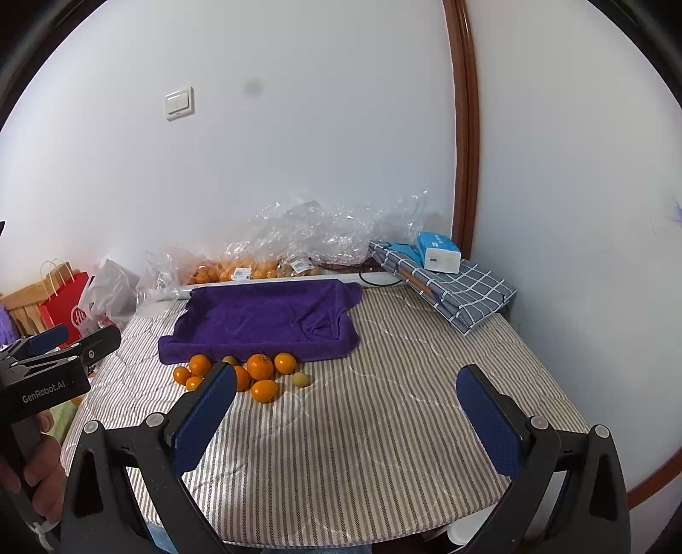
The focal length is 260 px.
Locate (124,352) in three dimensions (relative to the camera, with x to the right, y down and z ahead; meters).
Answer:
(-0.489, 0.140, 0.414)

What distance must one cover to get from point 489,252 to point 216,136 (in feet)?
2.69

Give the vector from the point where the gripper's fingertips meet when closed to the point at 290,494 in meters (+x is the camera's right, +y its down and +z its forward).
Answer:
(-0.065, 0.201, 0.102)

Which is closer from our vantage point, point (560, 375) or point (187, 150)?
point (560, 375)

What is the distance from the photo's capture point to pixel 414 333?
0.47 metres

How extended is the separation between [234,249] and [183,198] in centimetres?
22.6

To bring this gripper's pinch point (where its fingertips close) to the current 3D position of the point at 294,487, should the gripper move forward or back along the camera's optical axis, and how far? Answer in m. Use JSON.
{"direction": "forward", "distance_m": 0.110}

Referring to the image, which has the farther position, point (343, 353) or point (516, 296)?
point (516, 296)

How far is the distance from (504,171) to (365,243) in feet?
1.35

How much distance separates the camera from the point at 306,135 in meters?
0.60

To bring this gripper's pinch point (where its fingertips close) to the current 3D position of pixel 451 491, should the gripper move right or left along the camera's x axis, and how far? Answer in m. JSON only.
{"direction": "right", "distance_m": 0.123}

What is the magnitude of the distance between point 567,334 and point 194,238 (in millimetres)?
972

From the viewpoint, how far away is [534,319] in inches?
19.30

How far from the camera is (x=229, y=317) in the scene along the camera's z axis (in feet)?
1.72

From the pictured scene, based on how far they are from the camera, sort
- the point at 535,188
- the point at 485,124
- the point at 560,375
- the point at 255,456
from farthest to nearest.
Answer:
the point at 485,124 → the point at 535,188 → the point at 560,375 → the point at 255,456

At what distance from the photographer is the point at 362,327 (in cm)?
49.4

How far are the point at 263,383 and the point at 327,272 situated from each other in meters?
0.37

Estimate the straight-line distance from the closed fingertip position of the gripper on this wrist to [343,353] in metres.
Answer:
0.30

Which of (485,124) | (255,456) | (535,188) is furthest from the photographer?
(485,124)

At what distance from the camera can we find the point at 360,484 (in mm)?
244

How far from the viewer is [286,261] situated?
658 mm

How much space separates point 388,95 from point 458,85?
216mm

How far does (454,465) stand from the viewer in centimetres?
25.3

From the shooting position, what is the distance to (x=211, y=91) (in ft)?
1.58

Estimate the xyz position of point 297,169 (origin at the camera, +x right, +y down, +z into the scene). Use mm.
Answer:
(-129, -319, 640)

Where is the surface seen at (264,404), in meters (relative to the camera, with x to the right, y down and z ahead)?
(-0.119, 0.168, 0.347)
